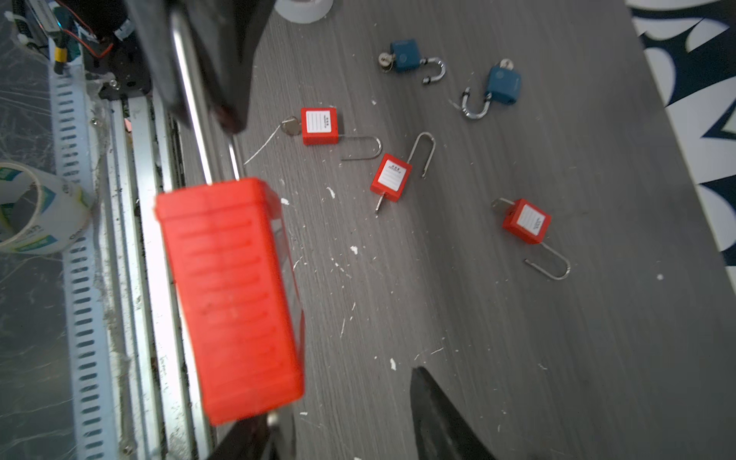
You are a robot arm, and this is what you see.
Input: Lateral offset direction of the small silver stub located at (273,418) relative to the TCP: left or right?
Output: Left, no doubt.
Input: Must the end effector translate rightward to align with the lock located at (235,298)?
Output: No.
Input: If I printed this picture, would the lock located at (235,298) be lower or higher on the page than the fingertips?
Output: In the picture, the lock located at (235,298) appears higher than the fingertips.
